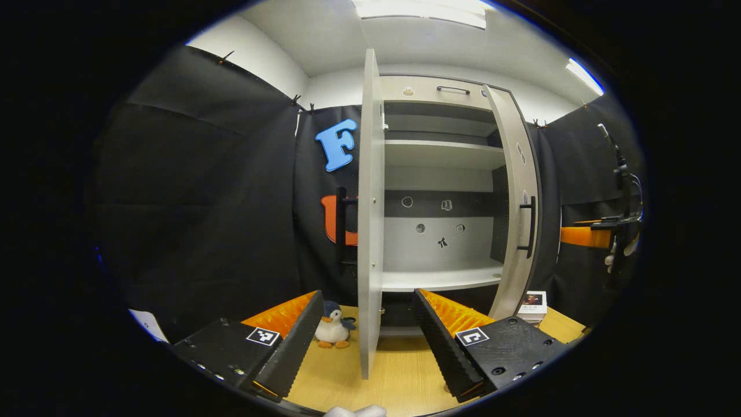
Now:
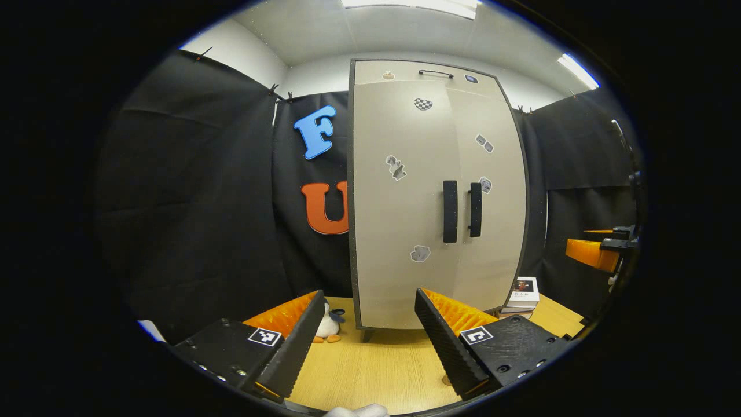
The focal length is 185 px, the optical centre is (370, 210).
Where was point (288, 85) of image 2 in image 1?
[309, 96]
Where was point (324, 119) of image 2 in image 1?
[345, 132]
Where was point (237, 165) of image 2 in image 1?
[259, 173]
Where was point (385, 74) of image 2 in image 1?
[405, 90]
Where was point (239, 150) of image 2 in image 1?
[262, 159]
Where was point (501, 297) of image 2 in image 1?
[509, 308]
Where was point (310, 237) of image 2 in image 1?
[327, 247]
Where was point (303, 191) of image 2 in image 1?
[323, 203]
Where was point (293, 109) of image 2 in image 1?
[314, 121]
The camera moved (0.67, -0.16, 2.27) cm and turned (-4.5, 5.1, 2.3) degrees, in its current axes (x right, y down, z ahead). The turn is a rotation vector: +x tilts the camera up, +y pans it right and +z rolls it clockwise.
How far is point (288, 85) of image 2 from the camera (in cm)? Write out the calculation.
In image 1: (309, 96)
Lens distortion: too large to triangulate
Depth by eye ≈ 110.3 cm
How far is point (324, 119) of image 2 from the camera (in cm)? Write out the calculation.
In image 1: (345, 132)
Lens distortion: too large to triangulate
Depth by eye ≈ 92.7 cm
